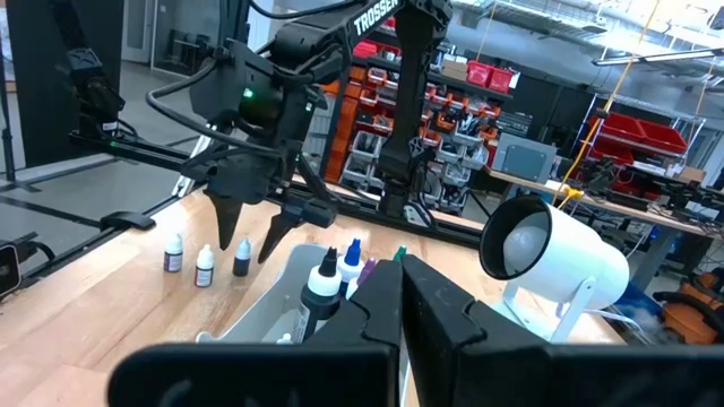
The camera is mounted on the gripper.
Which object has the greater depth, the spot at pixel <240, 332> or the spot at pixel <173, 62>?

That would be the spot at pixel <173, 62>.

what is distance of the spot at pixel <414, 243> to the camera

Close to 0.68 m.

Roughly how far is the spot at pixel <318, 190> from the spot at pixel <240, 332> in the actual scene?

Just about 0.44 m.

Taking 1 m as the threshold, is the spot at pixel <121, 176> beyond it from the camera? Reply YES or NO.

YES

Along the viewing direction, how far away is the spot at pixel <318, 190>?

Around 0.72 m.

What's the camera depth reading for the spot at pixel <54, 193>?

Around 2.12 m.

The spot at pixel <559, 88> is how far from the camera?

Its depth is about 4.42 m.

